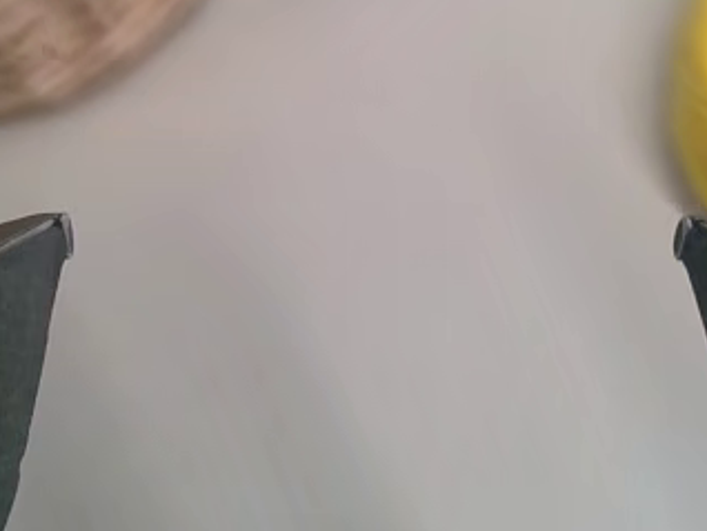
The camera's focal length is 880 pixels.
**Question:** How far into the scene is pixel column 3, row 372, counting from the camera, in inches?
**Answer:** 3.2 inches

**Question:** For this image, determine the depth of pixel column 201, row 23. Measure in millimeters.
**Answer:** 323 millimeters

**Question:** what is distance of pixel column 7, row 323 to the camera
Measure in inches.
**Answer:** 3.3 inches

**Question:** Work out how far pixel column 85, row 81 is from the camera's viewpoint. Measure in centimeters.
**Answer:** 29.0 centimeters

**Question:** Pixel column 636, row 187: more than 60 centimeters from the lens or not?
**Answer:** nope

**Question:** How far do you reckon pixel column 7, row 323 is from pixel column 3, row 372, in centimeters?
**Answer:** 0.5 centimeters

